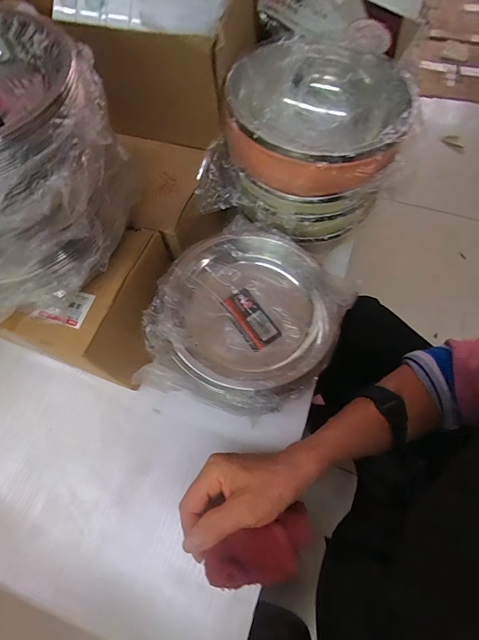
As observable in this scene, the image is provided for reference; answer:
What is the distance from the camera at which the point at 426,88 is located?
118.8 cm

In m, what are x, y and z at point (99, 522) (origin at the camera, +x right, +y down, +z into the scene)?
(-0.143, 0.206, 0.365)

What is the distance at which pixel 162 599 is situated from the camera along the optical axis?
0.341m

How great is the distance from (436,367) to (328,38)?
1.095ft

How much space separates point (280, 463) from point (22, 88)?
338 mm

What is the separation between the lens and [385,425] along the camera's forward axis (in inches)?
13.46

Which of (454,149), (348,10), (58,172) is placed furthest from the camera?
(454,149)

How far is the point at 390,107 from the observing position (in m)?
0.326

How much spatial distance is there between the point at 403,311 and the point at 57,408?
3.820 ft

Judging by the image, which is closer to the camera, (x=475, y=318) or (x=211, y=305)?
(x=211, y=305)

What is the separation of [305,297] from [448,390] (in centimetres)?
17.9

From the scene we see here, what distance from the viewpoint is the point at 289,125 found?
1.203 feet

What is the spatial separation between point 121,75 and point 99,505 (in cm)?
41.3

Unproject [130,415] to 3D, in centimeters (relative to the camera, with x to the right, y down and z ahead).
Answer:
(-12.2, 10.7, 40.1)

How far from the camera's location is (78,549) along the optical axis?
35.4 cm

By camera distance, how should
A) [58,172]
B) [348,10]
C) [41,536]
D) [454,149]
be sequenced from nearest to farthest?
1. [58,172]
2. [348,10]
3. [41,536]
4. [454,149]

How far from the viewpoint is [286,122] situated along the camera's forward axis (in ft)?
1.196

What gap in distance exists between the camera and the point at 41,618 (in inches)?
12.98

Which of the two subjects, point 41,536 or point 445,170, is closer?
point 41,536

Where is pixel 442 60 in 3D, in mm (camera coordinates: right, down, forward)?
(700, -895, 1235)

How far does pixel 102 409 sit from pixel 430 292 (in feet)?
3.734

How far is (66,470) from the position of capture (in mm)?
384

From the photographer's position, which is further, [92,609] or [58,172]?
[92,609]
